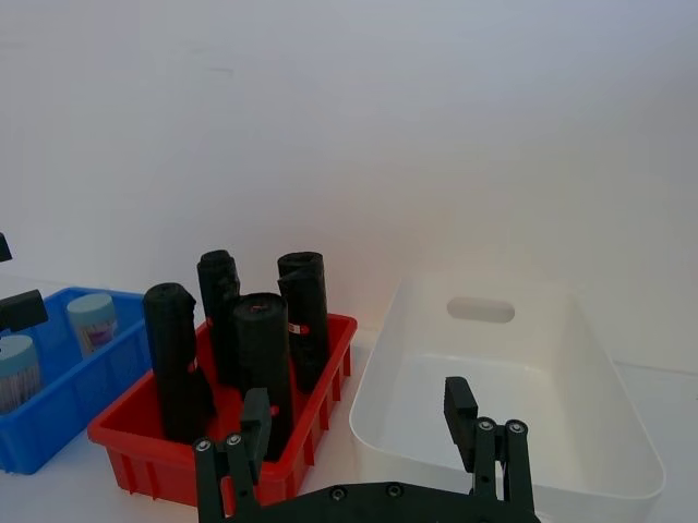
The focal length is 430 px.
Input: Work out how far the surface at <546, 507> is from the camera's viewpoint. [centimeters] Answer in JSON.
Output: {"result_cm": 24.4}
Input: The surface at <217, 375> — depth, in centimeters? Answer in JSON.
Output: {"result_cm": 50.0}
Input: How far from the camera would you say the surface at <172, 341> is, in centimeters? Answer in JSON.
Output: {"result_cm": 36.8}
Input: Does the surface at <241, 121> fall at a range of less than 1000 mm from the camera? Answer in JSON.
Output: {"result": true}
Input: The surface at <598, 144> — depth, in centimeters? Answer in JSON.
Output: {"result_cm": 45.7}
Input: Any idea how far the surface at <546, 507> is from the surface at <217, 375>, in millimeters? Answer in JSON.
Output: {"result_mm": 370}
